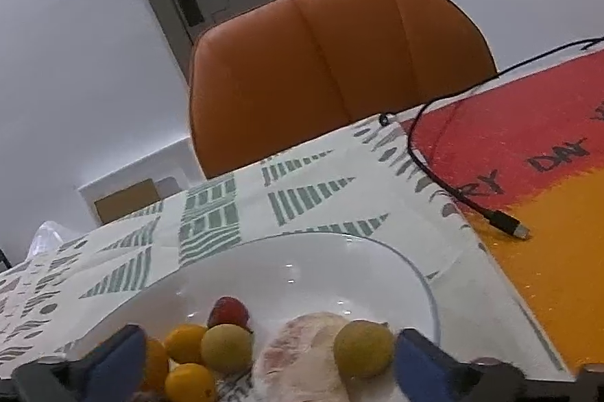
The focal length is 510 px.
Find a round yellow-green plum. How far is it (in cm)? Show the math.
Position in the image: (363, 348)
Opposite edges: (364, 320), (364, 381)
Size in the image = 381 - 320 = 61 px
Real size ~ 2.5 cm
Distance from the camera = focal length * real size / size in the image = 510 * 2.5 / 61 = 20.9 cm
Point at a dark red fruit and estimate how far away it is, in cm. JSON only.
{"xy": [231, 312], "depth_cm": 26.9}
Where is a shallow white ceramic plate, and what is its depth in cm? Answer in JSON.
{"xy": [391, 271], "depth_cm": 22.5}
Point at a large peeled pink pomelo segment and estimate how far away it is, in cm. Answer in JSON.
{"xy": [312, 387], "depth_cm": 20.1}
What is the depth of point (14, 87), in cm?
163.2
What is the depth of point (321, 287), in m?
0.260
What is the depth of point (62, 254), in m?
0.556
